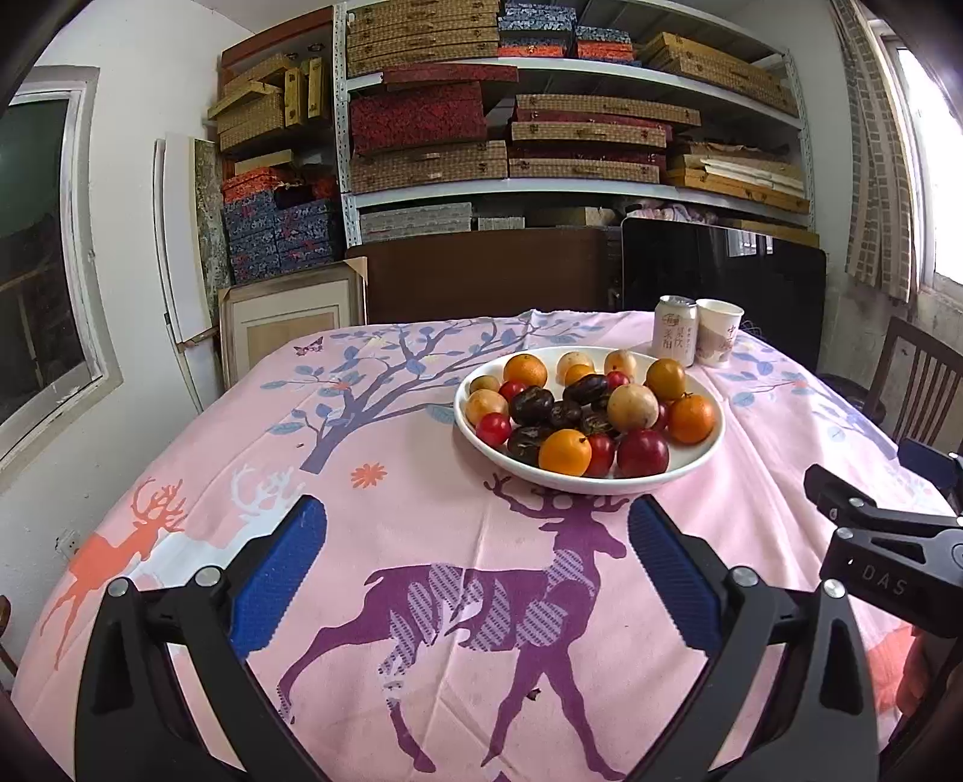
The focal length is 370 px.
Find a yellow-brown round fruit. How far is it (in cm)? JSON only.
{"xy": [483, 403], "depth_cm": 32.4}
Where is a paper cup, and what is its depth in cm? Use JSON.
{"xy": [720, 319], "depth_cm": 40.7}
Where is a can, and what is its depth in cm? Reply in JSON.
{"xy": [677, 316], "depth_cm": 42.5}
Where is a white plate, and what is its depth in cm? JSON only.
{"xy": [680, 457], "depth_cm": 28.0}
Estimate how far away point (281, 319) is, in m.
1.207
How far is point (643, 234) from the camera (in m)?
1.021
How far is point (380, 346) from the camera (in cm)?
58.3
